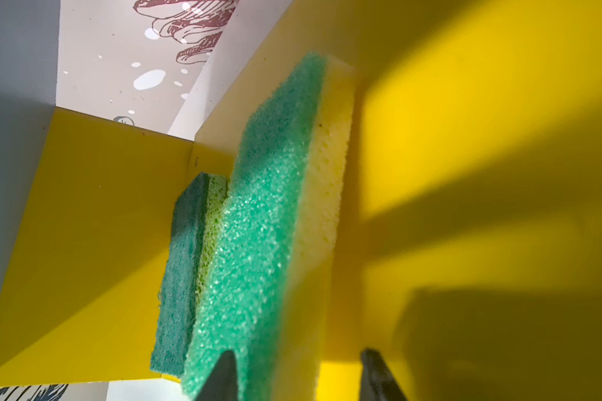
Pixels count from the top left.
* **gripper lateral delta to the lighter green foam sponge near (262, 304):** 0.011 m left.
* **tool tip to the lighter green foam sponge near (262, 304) along axis:** 0.019 m.
